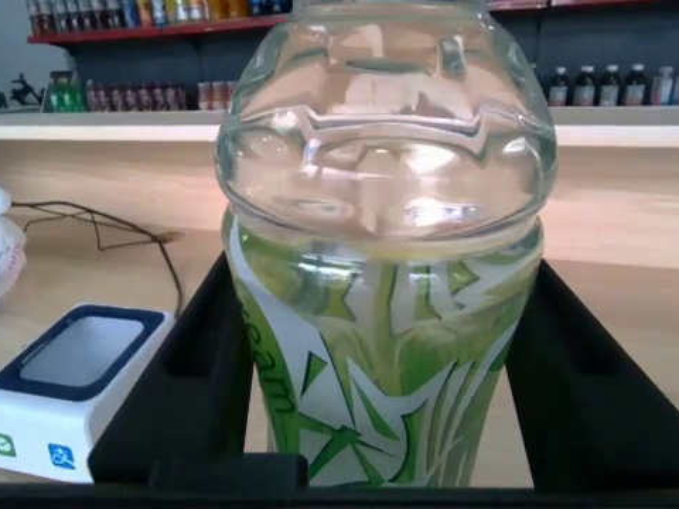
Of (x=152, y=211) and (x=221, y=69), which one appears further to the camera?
(x=221, y=69)

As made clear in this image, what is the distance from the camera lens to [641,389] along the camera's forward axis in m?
0.078

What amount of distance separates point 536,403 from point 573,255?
0.485 metres

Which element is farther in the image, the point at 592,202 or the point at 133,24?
the point at 133,24

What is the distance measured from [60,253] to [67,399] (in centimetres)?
45.0

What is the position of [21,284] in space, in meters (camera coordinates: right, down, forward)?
(-0.390, 0.037, 0.571)

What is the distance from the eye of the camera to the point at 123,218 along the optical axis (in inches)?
29.28

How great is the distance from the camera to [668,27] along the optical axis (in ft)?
4.991

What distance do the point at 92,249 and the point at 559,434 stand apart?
0.698 metres

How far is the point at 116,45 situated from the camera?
216.0 centimetres

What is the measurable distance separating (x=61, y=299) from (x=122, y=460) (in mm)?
547

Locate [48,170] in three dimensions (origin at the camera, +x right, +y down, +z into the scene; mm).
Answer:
(-475, -138, 760)

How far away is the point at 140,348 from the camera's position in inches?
12.39

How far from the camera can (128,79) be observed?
2.225m

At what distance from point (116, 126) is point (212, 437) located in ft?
1.909

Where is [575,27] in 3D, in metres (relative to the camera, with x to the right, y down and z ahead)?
(0.820, -0.792, 1.615)

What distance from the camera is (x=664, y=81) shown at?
144.5 centimetres

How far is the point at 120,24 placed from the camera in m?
1.929

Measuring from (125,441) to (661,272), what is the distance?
1.843ft

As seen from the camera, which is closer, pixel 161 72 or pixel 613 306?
pixel 613 306

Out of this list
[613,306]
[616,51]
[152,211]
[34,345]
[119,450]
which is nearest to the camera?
[119,450]

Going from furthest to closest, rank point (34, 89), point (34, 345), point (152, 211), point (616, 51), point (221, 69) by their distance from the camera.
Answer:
point (34, 89)
point (221, 69)
point (616, 51)
point (152, 211)
point (34, 345)

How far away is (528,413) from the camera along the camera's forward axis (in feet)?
0.318
